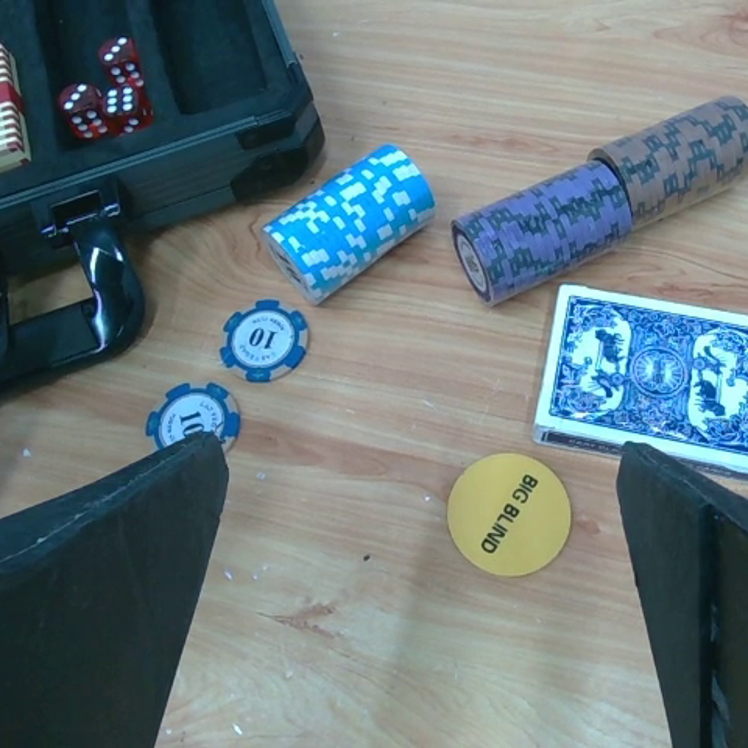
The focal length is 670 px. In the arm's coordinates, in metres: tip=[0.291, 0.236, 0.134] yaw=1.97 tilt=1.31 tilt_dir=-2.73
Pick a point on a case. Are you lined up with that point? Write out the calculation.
Case: at (229, 147)
Going straight down, the gripper lands at: (450, 547)
Offset right in the picture: about -0.092 m
Offset up in the picture: about 0.163 m
Picture right, in the arm's axes = (cos(yaw), sin(yaw)) = (cos(1.97), sin(1.97)) = (-0.389, 0.921)
Picture up, in the arm's axes = (-sin(yaw), cos(yaw)) = (-0.921, -0.389)
Move = offset right * picture right + offset up * picture up = -0.092 * (-0.389, 0.921) + 0.163 * (-0.921, -0.389) = (-0.114, -0.148) m
Goal = tip + move = (0.291, 0.236) + (-0.114, -0.148) = (0.177, 0.088) m
Length of the move = sqrt((-0.114)^2 + (-0.148)^2) = 0.187 m
Lined up (within 0.02 m)? 0.187 >= 0.02, so no
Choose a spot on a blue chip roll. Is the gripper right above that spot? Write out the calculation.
Blue chip roll: at (343, 226)
Going straight down, the gripper lands at: (450, 547)
Offset right in the picture: about -0.042 m
Offset up in the picture: about 0.125 m
Picture right, in the arm's axes = (cos(yaw), sin(yaw)) = (cos(1.97), sin(1.97)) = (-0.389, 0.921)
Picture up, in the arm's axes = (-sin(yaw), cos(yaw)) = (-0.921, -0.389)
Move = offset right * picture right + offset up * picture up = -0.042 * (-0.389, 0.921) + 0.125 * (-0.921, -0.389) = (-0.099, -0.087) m
Goal = tip + move = (0.291, 0.236) + (-0.099, -0.087) = (0.192, 0.149) m
Length of the move = sqrt((-0.099)^2 + (-0.087)^2) = 0.132 m
Lined up (within 0.02 m)? 0.132 >= 0.02, so no
